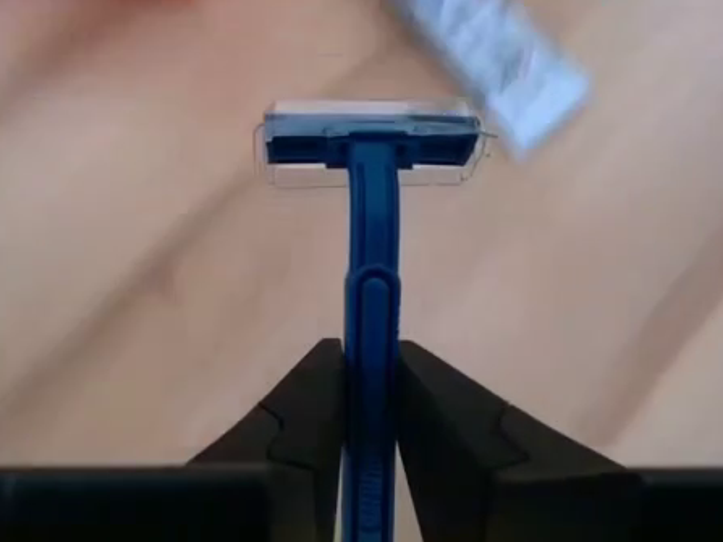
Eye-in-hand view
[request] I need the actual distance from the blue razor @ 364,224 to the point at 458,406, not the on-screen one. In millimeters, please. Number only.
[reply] 37
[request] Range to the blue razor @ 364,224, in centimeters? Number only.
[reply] 9.6
